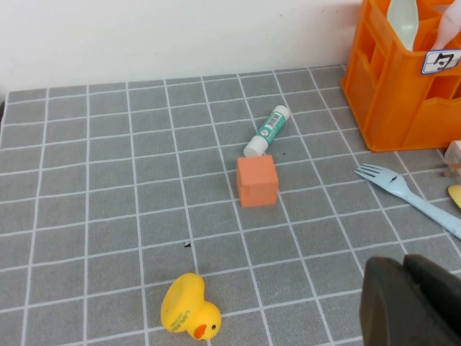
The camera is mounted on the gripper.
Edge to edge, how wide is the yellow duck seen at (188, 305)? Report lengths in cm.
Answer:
Approx. 4.8 cm
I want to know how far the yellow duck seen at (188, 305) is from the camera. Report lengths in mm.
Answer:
Approx. 337 mm
